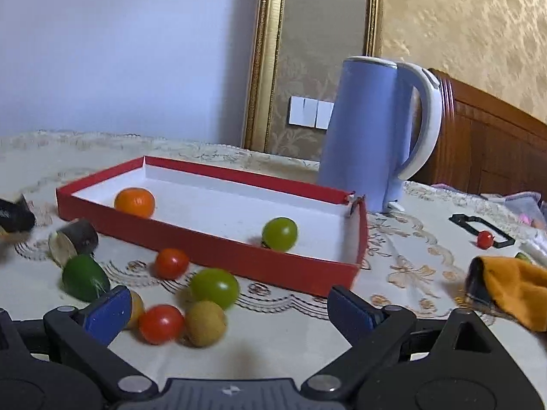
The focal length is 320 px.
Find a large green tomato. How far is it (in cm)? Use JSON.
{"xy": [215, 285], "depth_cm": 21.3}
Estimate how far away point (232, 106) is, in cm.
105.0
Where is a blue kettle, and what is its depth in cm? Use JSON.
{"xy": [366, 157], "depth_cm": 43.7}
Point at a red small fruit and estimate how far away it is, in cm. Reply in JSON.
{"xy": [172, 262], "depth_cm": 25.0}
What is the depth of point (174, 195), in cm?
42.5
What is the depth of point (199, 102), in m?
1.043
